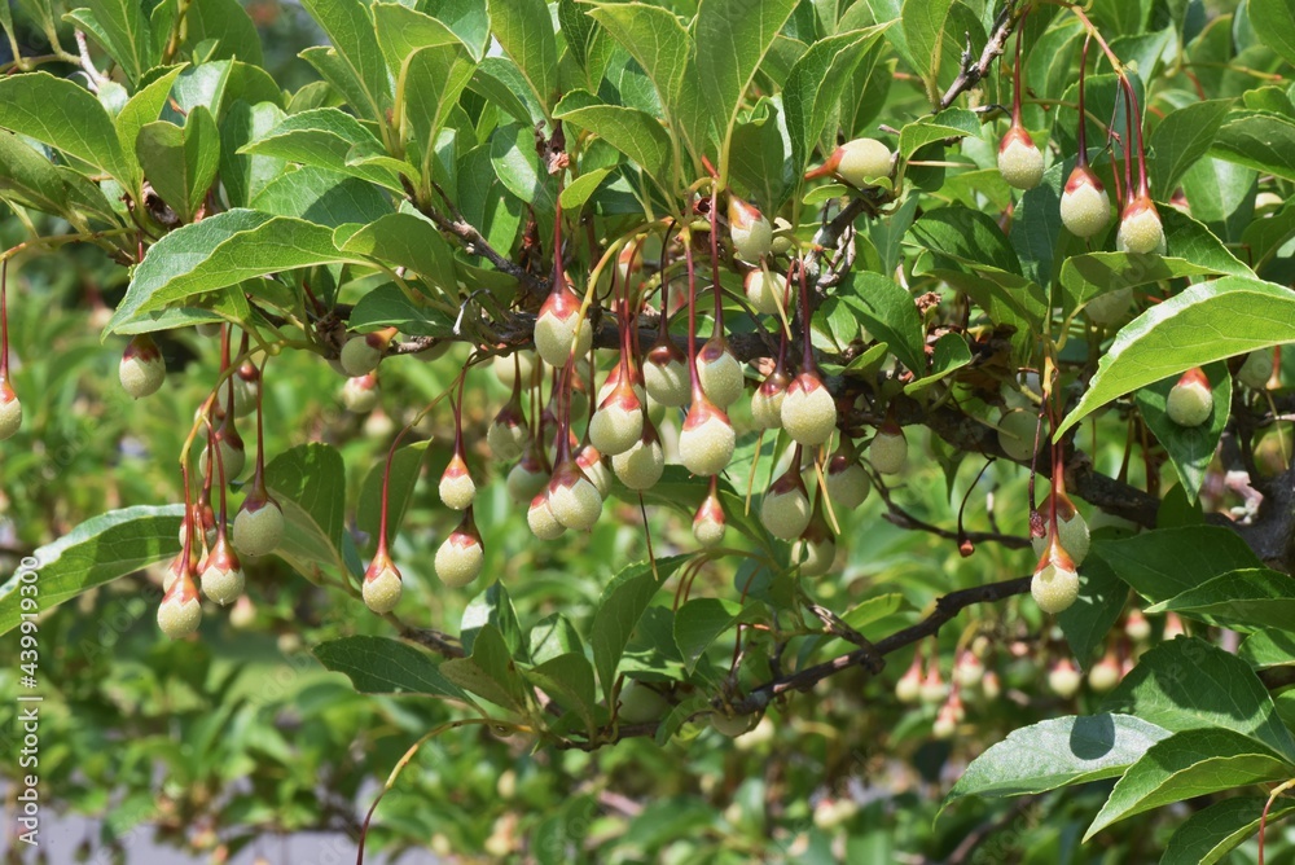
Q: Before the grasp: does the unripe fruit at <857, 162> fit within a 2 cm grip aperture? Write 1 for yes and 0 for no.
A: 1
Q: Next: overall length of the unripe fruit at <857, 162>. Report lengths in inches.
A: It measures roughly 0.7 in.
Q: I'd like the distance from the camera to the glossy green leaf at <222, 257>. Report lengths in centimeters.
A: 35.9 cm or so.
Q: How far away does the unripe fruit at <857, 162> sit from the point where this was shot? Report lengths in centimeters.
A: Around 37.4 cm.
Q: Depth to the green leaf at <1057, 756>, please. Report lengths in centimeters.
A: The camera is 39.1 cm from the green leaf at <1057, 756>.
